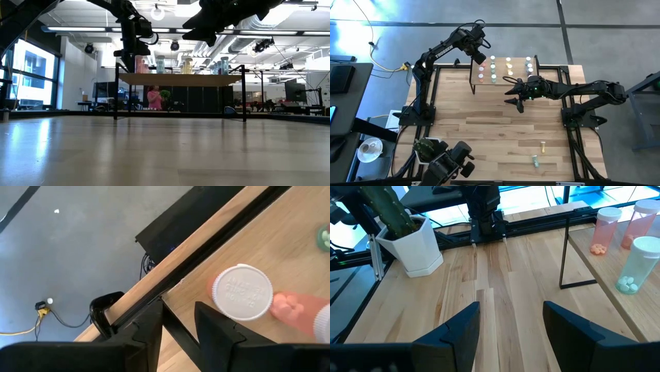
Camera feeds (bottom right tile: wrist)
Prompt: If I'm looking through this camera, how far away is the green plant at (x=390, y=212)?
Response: 39.6 cm

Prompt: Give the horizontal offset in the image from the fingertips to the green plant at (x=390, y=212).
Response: 26.8 cm left

